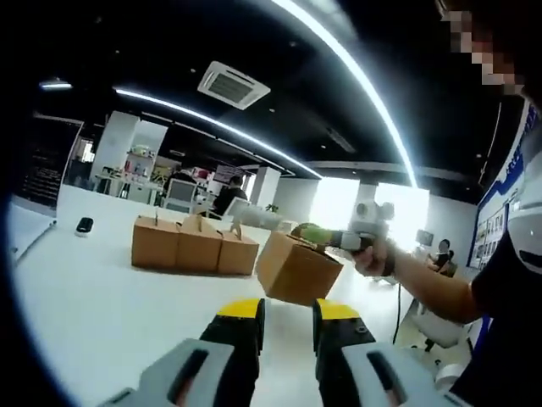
What is the distance between the camera and the spot at pixel (408, 134)? Measure in m. Round it. Number only.
=> 2.2
What is the distance between the camera and the spot at pixel (379, 91)? Measure in m. Round it. Number only.
=> 1.5
What is the distance between the camera and the spot at pixel (303, 80)? Measure in m. Round it. Number only.
=> 1.9
What is the distance between the camera and the spot at pixel (146, 142)? Measure in m. Round it. Number only.
=> 2.7
